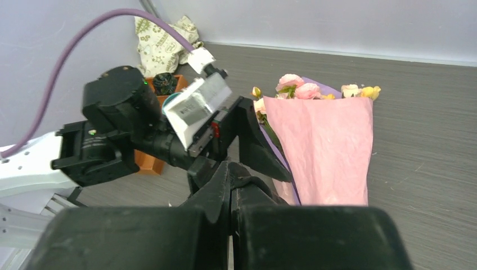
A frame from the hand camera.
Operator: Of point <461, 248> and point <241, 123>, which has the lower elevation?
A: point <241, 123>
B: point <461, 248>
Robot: B
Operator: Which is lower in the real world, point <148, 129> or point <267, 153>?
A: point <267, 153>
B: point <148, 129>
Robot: A
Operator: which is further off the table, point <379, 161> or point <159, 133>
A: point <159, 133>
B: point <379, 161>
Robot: A
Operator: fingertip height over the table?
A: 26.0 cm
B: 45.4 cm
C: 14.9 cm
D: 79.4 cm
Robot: B
